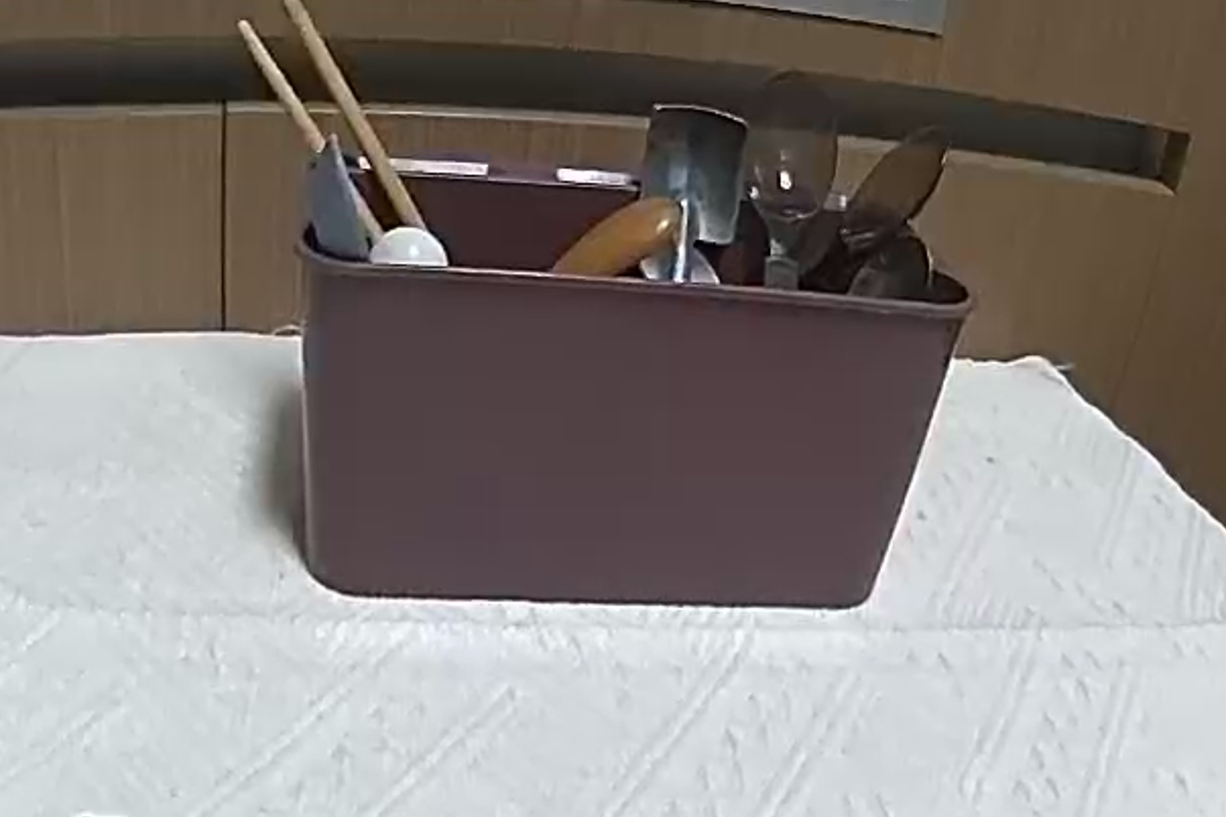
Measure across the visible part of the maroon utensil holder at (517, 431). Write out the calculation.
Actual size ≈ 18.0 cm
Opposite edges: (303, 380), (935, 398)
Apparent size = √((935 − 303)² + (398 − 380)²) = 632 px
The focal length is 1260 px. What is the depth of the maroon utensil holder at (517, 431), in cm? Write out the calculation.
Distance = focal length × actual size ÷ apparent size = 1260 × 18.0 ÷ 632 = 35.9 cm
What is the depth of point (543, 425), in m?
0.34
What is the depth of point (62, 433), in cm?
43.3
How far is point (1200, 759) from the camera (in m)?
0.33
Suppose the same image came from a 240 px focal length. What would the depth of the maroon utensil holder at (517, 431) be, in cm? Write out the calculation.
Distance = focal length × actual size ÷ apparent size = 240 × 18.0 ÷ 632 = 6.8 cm
